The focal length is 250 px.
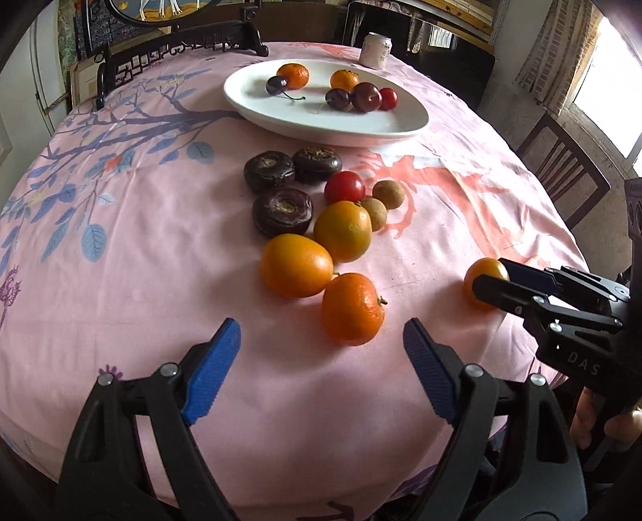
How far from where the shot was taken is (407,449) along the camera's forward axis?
9.8 cm

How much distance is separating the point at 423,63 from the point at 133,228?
103.58 inches

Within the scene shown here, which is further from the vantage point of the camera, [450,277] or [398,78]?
[398,78]

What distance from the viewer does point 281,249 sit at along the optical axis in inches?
4.97

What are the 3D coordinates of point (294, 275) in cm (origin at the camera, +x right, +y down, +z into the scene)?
(-1.3, 1.1, 12.2)

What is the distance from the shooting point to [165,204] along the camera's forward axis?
164 mm

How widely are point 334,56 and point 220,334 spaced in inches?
24.95

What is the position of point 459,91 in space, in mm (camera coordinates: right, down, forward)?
(936, -1105, 1201)

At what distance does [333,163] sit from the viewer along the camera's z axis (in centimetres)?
18.5

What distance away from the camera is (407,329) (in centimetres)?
11.2

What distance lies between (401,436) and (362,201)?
15.4cm

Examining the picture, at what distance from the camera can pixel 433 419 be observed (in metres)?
0.108

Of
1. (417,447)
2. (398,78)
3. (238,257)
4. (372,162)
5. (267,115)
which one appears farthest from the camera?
(398,78)

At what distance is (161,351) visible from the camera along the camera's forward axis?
0.110 metres

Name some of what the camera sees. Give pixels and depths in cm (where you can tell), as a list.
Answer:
- wooden chair (562,168)
- mandarin (352,308): 11.4 cm
- red tomato (344,187): 16.9 cm
- white plate (397,120): 27.8 cm

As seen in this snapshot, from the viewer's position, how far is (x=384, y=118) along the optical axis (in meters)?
0.277

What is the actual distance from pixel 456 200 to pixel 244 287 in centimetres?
21.1

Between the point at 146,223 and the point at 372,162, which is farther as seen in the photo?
the point at 372,162
